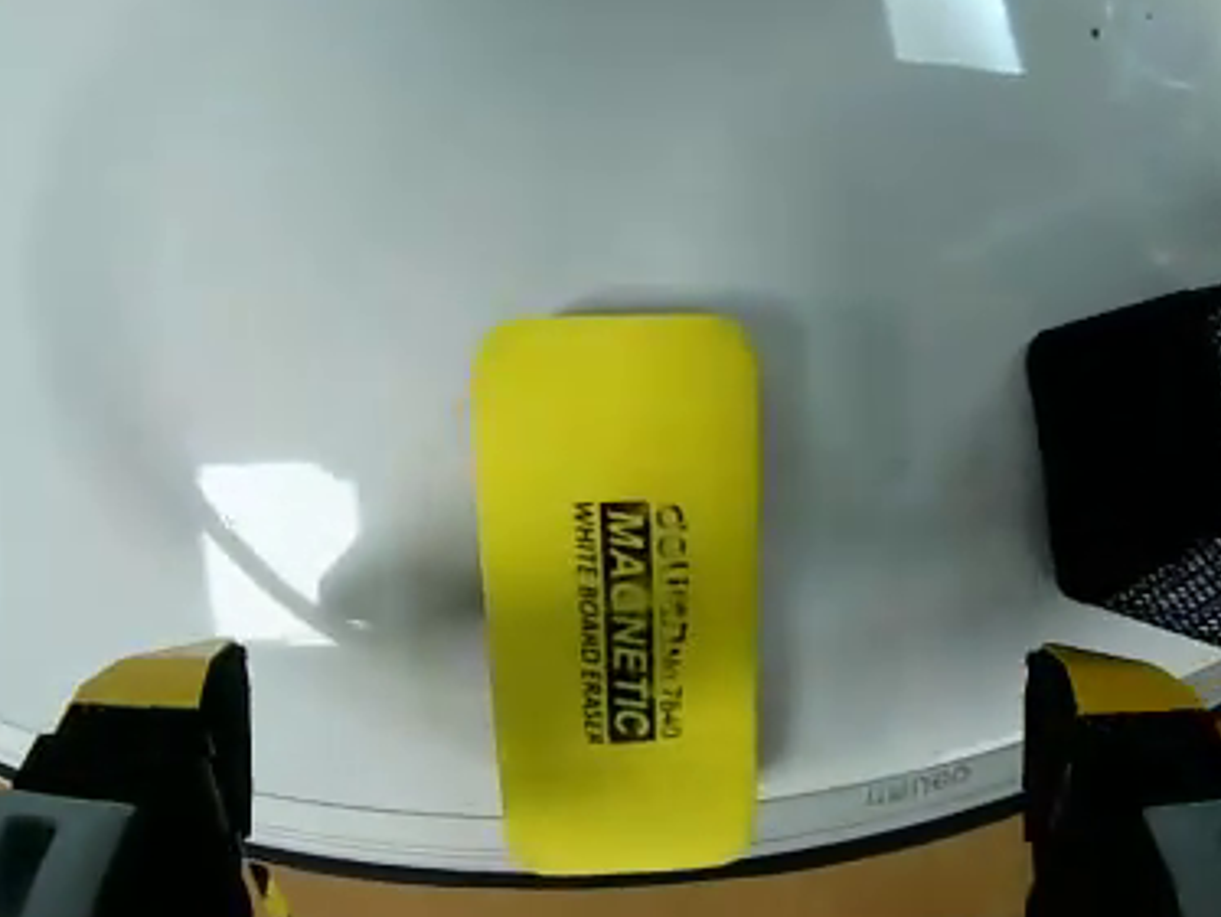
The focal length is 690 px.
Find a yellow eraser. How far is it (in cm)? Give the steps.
Pixel: (615, 425)
Opposite edges: (487, 597), (755, 591)
Size in pixels = √((755 − 487)² + (597 − 591)²) = 268 px
Real size ≈ 4.7 cm
Distance from the camera = focal length × real size ÷ size in pixels = 690 × 4.7 ÷ 268 = 12.1 cm
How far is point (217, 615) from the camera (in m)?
0.132
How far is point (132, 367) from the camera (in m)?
0.135
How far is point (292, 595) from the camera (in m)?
0.134
